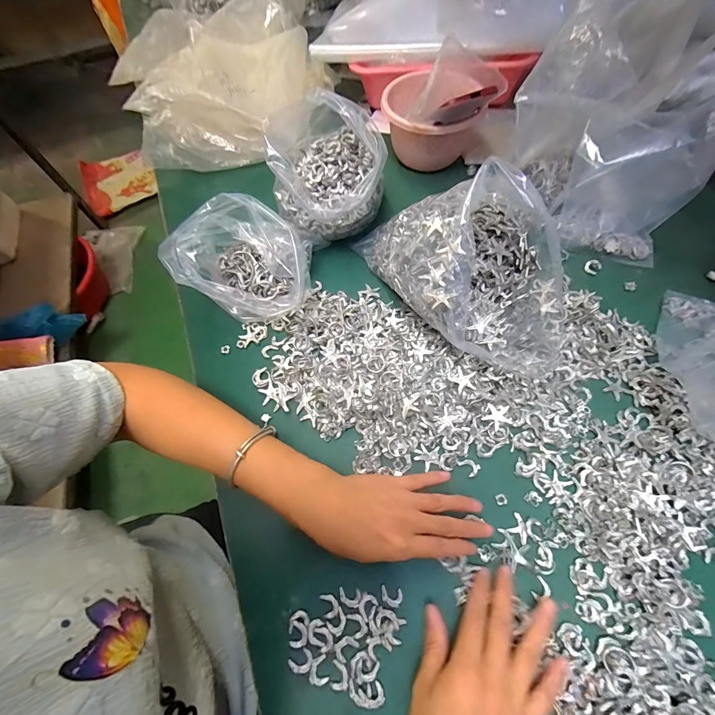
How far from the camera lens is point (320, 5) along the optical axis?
758mm

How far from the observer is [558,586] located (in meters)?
0.30

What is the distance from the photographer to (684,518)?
1.047 feet

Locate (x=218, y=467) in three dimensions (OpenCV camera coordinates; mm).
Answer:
(-121, 96, 307)

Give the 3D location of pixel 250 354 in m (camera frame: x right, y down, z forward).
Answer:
(-0.130, -0.004, 0.425)

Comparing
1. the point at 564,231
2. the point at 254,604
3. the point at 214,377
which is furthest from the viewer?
the point at 564,231

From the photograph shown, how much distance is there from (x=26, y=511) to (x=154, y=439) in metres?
0.09

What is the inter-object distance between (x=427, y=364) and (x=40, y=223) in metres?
1.58

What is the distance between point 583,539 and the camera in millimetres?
318

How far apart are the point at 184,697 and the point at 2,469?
20.1 centimetres

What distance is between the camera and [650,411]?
14.42 inches

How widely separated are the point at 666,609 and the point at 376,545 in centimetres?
24.4

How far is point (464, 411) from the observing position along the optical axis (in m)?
0.37

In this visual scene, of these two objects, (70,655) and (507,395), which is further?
(507,395)

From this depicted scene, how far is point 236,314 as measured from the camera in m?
0.42

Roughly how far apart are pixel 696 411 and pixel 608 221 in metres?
0.26

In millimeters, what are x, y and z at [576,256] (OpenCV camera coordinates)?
(290, -133, 464)

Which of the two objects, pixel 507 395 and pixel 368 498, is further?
pixel 507 395

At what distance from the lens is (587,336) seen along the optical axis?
0.40 metres

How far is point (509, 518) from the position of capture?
0.33 meters

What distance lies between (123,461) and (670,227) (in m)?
1.42

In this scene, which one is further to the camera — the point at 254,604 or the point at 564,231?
the point at 564,231

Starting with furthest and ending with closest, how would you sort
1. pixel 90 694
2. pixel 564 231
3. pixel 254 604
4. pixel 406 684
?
pixel 564 231, pixel 254 604, pixel 406 684, pixel 90 694
